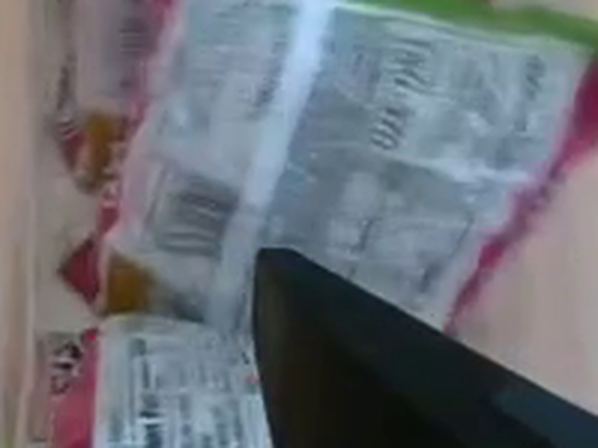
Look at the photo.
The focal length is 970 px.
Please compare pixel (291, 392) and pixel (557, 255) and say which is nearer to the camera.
That would be pixel (291, 392).
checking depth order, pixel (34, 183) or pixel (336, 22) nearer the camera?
Pixel (336, 22) is nearer the lens.
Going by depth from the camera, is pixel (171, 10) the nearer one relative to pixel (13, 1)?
Yes.
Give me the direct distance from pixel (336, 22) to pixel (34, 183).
I'd say 12.5 centimetres.
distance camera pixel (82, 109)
It's about 26.4 centimetres away.
